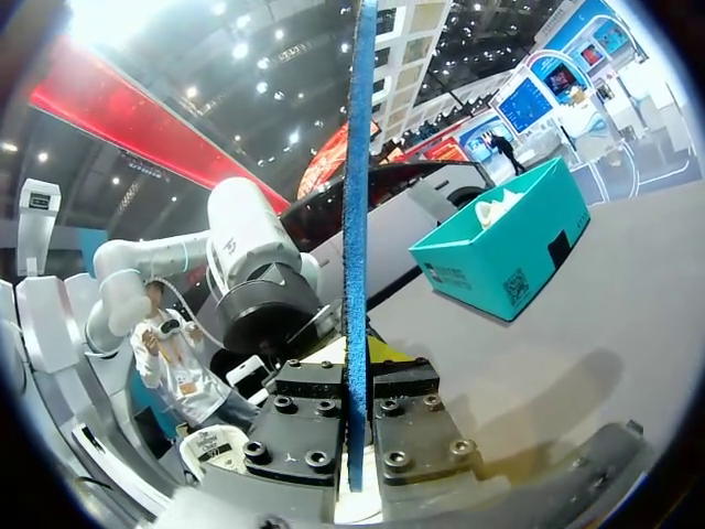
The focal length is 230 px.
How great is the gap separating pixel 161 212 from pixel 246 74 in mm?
4302

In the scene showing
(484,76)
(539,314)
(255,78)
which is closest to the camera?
(539,314)

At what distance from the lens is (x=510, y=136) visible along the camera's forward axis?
17.482 ft

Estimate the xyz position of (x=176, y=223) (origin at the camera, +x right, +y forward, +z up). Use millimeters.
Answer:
(-5139, 5165, 867)

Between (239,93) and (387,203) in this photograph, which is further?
(239,93)

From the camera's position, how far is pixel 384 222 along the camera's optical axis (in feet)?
8.46

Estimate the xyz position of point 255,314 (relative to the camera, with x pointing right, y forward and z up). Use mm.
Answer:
(-73, 151, -43)

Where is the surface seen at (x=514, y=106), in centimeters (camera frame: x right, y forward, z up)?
(455.9, 459.9, 426.2)

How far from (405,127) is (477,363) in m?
7.58

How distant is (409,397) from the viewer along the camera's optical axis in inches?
2.78

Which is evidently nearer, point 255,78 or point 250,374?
point 250,374

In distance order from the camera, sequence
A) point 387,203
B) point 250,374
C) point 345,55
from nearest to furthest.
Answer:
point 250,374, point 387,203, point 345,55

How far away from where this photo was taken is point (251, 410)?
1.06 m

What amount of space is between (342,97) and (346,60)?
1280mm

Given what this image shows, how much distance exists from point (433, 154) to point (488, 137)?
6.477ft

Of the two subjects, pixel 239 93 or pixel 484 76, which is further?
pixel 484 76

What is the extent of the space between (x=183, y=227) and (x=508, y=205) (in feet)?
23.14

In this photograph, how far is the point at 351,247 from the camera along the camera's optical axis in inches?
3.08

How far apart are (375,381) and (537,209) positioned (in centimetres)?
35.8

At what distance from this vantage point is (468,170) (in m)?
2.60

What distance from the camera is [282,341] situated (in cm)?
19.2

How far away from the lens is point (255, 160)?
597.6 centimetres

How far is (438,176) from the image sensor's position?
2577mm
